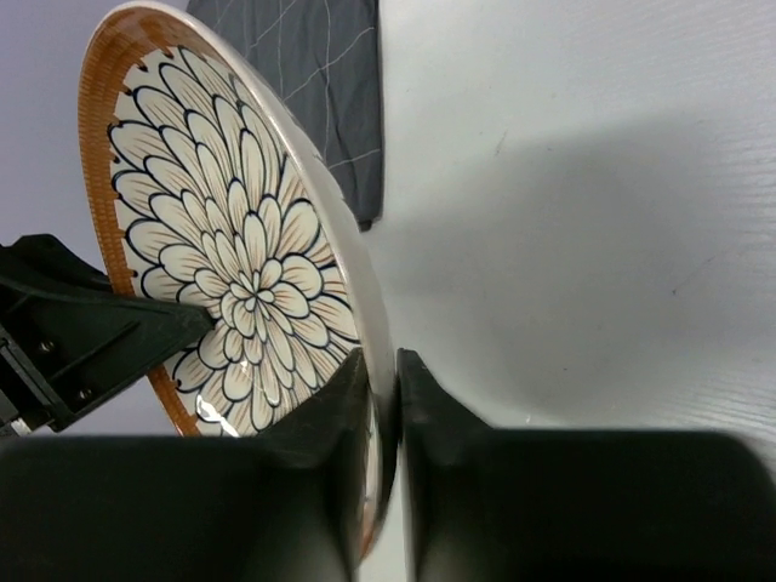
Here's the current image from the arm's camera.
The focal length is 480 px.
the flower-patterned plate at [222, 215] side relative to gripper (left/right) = Left
